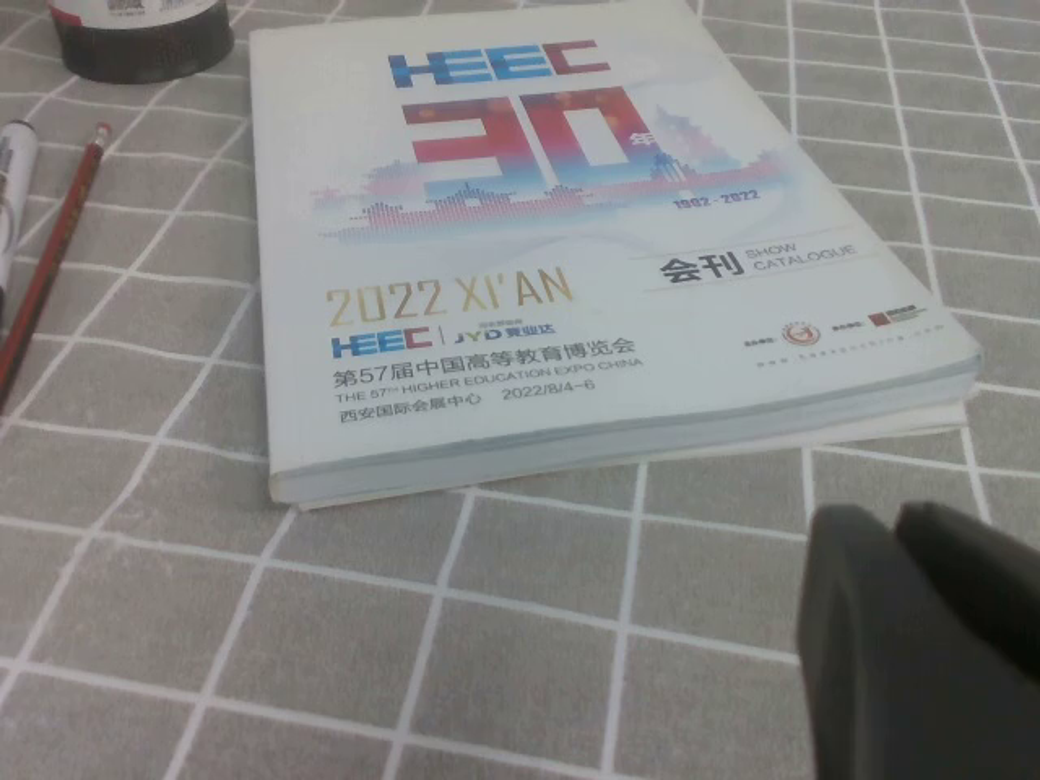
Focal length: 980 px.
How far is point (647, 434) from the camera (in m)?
0.28
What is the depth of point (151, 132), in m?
0.43
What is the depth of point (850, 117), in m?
0.45
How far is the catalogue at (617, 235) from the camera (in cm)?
34.7
